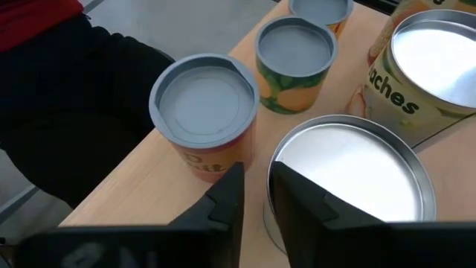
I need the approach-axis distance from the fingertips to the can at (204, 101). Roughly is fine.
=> 4 centimetres
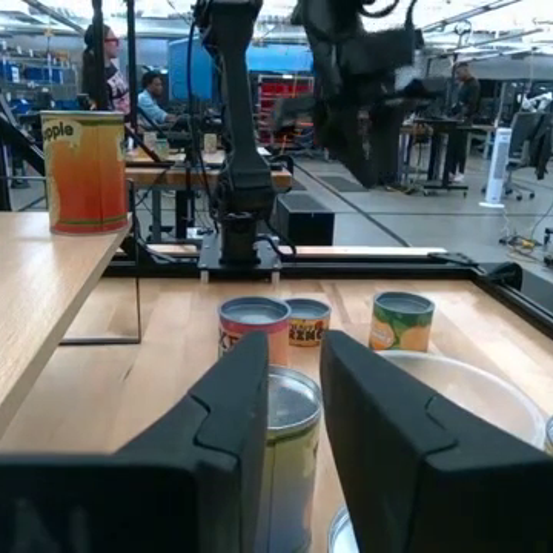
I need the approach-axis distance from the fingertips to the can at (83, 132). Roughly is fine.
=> 34 centimetres
